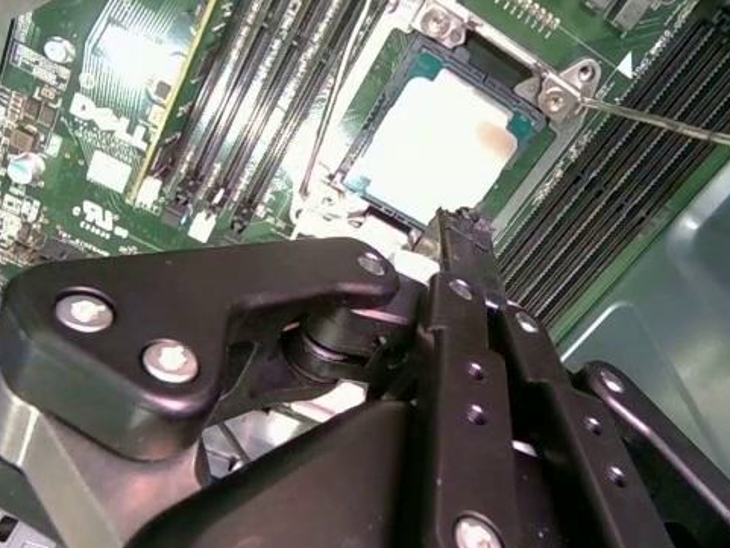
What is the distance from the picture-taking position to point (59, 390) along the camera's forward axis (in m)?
0.069

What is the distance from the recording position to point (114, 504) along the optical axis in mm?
65

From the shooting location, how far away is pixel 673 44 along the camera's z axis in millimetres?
186

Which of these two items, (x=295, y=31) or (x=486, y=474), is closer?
(x=486, y=474)

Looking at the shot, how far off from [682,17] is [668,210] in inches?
2.63

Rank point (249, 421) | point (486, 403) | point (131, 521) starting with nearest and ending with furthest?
point (131, 521), point (486, 403), point (249, 421)

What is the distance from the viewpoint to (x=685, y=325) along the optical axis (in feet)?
0.627

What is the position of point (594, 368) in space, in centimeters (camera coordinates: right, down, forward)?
(4.7, 1.9, 12.0)

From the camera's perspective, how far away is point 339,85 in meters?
0.198

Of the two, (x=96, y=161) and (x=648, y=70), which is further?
(x=96, y=161)

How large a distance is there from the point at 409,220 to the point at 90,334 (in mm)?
157

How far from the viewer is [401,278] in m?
0.126

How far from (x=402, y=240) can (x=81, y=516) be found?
16.5 centimetres

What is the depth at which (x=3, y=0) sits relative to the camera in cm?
14.9

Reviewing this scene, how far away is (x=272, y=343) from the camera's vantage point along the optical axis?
106mm

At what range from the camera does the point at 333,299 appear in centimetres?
10.5

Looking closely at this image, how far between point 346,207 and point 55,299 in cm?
14.9

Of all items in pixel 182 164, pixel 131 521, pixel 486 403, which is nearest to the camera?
pixel 131 521

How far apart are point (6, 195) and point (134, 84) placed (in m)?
0.068

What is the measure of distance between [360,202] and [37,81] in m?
0.113

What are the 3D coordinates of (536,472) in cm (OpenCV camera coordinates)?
(2.6, 3.0, 8.9)

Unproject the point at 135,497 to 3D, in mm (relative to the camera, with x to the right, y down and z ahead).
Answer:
(-25, 25, 67)

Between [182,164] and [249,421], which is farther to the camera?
[249,421]
